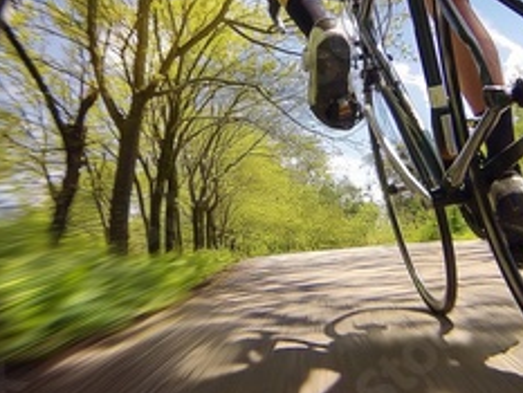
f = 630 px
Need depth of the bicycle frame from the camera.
45.2 inches

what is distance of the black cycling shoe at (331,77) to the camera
49.1 inches

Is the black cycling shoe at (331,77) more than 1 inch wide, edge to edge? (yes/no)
yes

